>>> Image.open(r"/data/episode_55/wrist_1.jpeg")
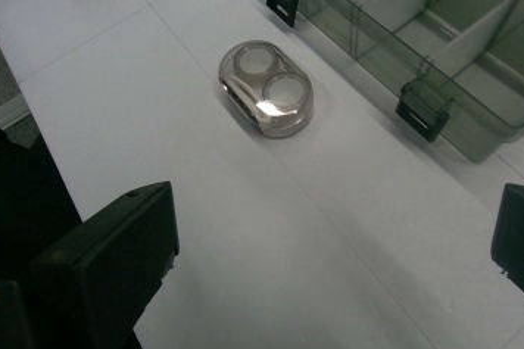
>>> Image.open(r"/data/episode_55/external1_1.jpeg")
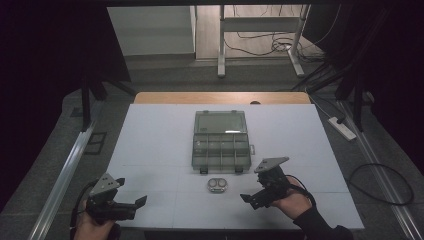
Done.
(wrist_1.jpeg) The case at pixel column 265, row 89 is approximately 0.04 m in width.
